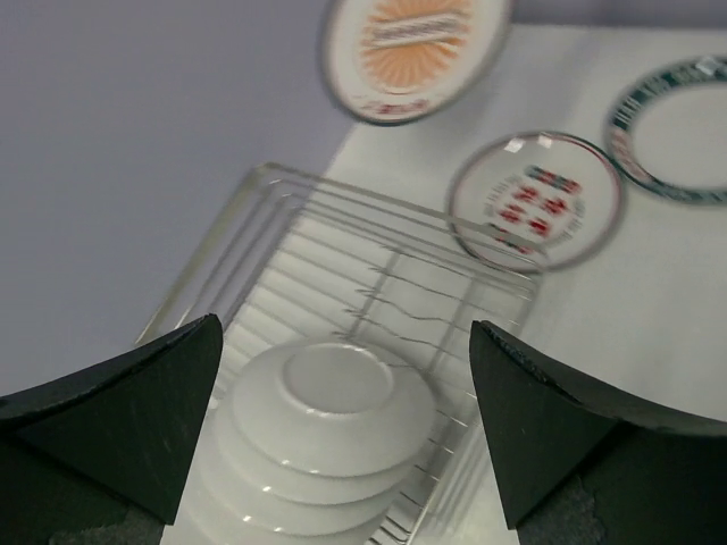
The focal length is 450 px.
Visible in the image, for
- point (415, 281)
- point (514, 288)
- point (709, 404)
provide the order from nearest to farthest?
1. point (709, 404)
2. point (514, 288)
3. point (415, 281)

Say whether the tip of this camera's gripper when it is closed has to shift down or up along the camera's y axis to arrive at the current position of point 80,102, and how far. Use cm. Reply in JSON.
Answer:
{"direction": "up", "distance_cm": 17.8}

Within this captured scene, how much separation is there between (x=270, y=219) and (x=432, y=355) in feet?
0.996

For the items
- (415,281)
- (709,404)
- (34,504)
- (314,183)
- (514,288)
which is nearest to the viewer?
(34,504)

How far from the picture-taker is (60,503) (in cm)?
7.2

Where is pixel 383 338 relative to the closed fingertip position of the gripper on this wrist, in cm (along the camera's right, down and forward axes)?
(3.2, 6.0, 39.7)

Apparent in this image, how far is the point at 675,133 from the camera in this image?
20.13 inches

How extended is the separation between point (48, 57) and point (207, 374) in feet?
1.294

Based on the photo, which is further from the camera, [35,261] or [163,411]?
[35,261]

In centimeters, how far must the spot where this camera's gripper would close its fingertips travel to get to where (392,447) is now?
25.9

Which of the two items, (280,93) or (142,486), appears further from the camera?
(280,93)

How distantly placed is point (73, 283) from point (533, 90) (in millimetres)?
626

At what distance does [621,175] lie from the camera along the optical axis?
0.515m

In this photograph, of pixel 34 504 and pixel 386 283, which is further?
pixel 386 283

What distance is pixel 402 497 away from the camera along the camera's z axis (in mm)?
460

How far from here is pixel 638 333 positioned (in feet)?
1.463

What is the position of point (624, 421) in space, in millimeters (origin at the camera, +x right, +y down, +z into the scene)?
(40, 22, 67)

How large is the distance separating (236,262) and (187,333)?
51.4 centimetres

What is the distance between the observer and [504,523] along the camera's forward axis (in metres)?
0.420

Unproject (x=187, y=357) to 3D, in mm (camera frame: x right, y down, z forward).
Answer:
(-48, 23, 123)

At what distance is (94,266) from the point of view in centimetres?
47.0

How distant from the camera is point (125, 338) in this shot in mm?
526

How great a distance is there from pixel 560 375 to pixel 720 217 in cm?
50.3

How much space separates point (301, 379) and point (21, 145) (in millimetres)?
323

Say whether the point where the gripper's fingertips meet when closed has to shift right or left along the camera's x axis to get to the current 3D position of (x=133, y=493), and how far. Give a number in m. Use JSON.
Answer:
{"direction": "left", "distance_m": 0.043}

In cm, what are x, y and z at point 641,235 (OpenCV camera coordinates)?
(30.7, -4.4, 48.4)

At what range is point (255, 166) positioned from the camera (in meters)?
0.591
